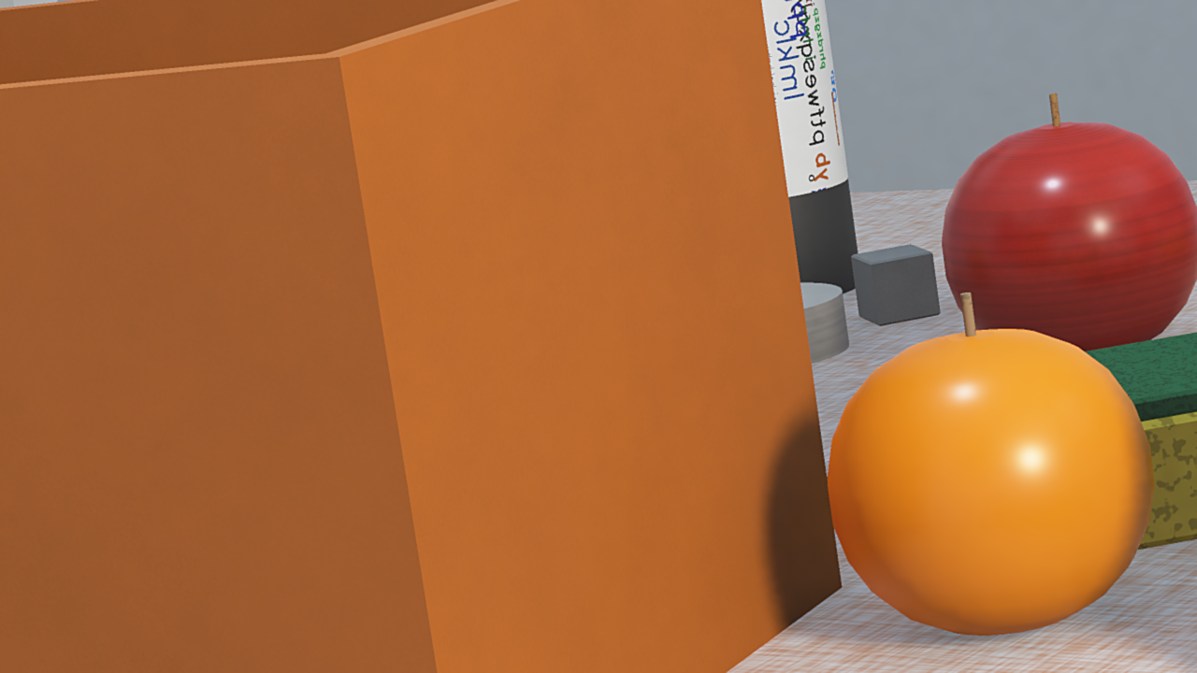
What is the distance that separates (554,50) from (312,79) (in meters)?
0.090

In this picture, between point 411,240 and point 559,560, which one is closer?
point 411,240

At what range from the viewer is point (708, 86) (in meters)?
0.869

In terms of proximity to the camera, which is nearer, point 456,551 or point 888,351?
point 456,551

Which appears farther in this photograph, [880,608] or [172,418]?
[880,608]

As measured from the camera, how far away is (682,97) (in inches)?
33.71

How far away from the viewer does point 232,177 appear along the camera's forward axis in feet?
2.426

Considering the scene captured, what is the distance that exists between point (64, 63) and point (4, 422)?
227 millimetres

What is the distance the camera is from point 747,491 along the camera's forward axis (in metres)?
0.878

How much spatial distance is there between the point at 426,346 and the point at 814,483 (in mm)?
192

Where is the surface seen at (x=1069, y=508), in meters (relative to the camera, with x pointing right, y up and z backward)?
(0.108, -0.039, -0.828)

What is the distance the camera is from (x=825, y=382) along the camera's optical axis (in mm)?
1180

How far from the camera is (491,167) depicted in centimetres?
77.4

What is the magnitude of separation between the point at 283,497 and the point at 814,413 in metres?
0.203

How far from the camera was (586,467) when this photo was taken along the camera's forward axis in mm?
806

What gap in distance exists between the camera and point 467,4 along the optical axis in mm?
926

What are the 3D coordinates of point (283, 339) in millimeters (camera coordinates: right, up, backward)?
(-65, -1, -743)
